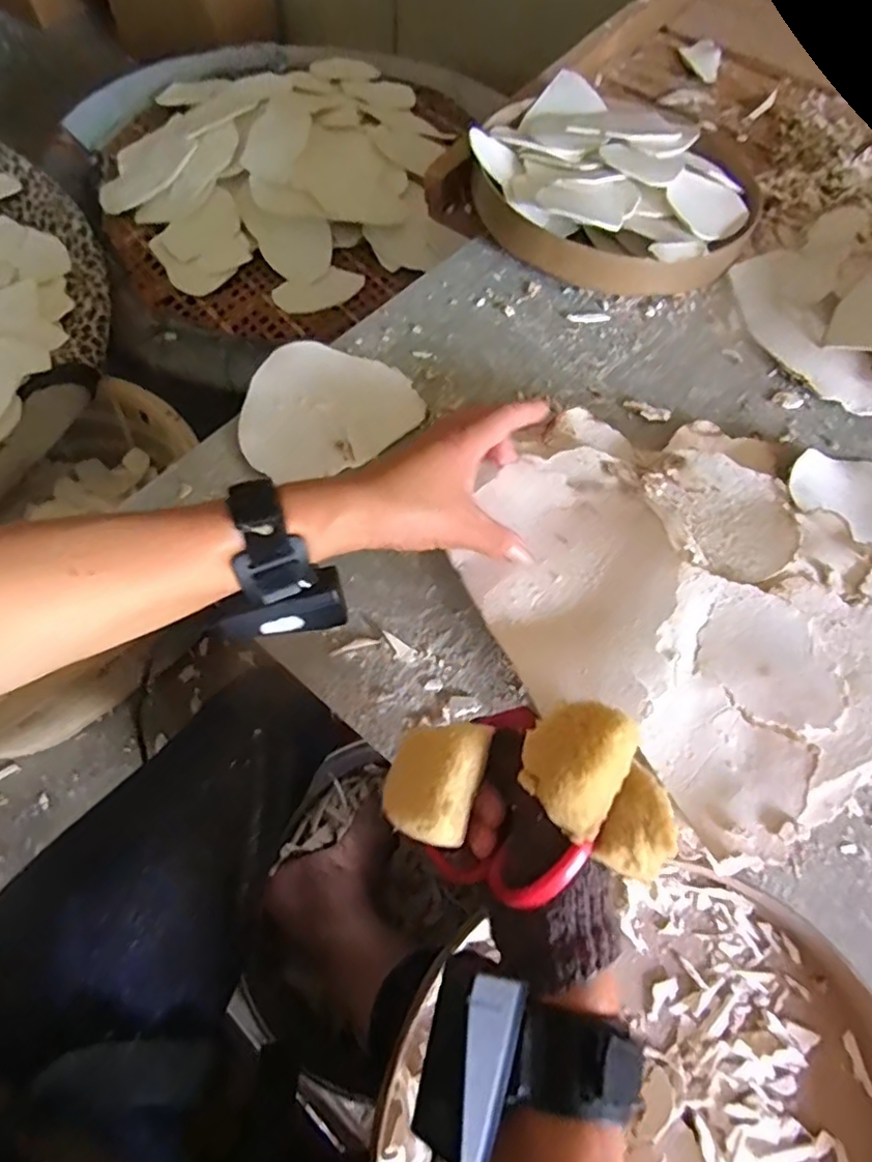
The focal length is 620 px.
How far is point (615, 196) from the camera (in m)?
0.612
